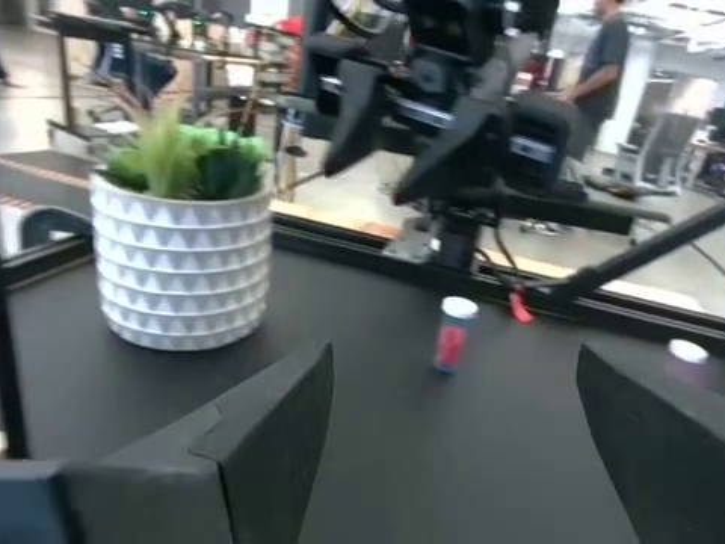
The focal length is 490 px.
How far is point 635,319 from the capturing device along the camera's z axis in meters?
0.533

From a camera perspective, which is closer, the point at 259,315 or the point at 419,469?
the point at 419,469

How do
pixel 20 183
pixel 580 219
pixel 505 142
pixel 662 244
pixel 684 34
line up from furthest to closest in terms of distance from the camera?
pixel 684 34 → pixel 20 183 → pixel 580 219 → pixel 662 244 → pixel 505 142

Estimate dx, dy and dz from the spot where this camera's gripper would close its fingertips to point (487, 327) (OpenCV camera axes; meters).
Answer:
(0.111, 0.038, 0.400)

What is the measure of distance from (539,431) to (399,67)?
28.7 cm

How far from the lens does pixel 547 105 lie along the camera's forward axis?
27.7cm

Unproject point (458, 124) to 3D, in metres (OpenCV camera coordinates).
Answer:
(0.057, -0.087, 0.284)

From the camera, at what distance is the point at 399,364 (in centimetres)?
42.5

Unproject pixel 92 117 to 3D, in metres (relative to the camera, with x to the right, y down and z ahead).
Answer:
(-2.045, -1.183, 3.956)

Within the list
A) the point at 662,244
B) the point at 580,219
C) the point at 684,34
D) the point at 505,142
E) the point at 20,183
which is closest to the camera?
the point at 505,142

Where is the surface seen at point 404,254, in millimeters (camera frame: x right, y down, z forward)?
(53, -21, 604)

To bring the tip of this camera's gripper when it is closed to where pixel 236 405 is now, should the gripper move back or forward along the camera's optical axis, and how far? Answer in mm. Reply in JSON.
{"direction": "back", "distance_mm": 32}

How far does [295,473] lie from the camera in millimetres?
84

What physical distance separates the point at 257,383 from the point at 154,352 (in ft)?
1.145

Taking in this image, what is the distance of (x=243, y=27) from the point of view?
4.141m

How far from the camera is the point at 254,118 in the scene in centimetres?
438.3

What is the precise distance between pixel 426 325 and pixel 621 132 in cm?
451.3

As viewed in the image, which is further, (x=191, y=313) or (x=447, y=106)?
(x=191, y=313)

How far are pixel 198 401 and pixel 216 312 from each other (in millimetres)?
72

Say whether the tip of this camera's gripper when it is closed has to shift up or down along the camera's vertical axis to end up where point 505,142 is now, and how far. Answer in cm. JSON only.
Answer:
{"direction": "up", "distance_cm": 9.7}

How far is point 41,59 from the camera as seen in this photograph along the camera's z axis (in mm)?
4585

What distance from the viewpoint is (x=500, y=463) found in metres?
0.331

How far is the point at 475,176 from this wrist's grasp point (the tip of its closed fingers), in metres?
0.219

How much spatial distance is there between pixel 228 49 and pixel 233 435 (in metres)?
4.664

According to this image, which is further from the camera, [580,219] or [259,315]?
[580,219]

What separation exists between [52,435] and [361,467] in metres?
0.188

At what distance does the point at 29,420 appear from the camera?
1.054 feet
